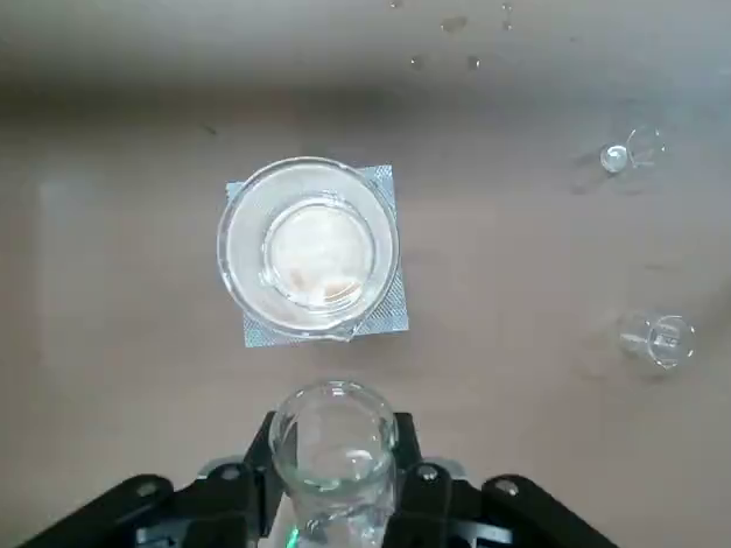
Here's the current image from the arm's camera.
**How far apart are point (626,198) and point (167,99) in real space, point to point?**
50.2 cm.

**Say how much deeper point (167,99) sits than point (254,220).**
22.4 cm.

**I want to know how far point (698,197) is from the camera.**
49.4 cm.

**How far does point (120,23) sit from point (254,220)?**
37.1 cm.

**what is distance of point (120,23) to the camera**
46.1 cm.

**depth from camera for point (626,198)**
49.1 cm.

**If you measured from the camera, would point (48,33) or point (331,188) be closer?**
Point (331,188).

